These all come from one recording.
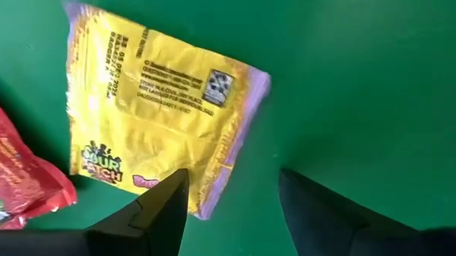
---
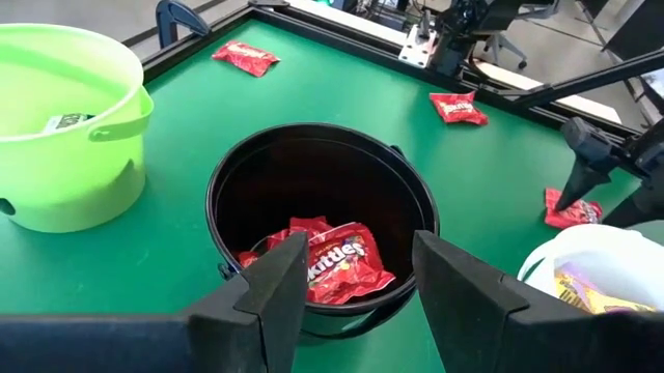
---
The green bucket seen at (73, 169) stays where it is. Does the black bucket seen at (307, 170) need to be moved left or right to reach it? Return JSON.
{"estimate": "left"}
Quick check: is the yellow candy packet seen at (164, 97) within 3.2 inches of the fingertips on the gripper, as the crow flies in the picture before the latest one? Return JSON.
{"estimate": true}
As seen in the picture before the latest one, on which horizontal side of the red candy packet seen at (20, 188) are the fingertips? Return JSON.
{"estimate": "right"}
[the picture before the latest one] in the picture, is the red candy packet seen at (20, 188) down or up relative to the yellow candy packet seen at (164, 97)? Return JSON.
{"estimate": "down"}
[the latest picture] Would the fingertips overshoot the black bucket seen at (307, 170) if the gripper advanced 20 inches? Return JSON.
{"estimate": true}
